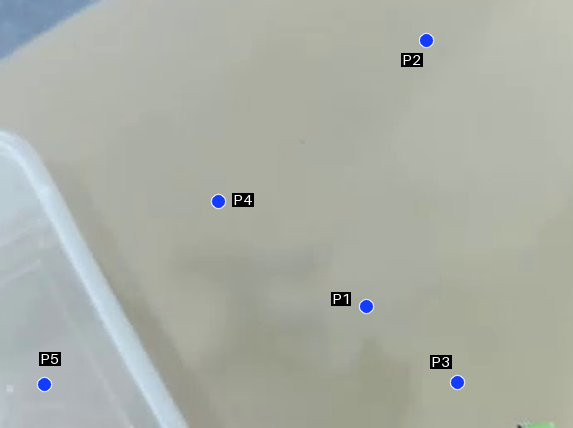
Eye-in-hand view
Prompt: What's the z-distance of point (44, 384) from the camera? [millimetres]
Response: 342

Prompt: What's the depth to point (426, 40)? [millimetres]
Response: 391

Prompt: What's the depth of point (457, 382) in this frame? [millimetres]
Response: 347

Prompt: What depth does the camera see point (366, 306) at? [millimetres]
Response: 356

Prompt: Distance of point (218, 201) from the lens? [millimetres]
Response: 367

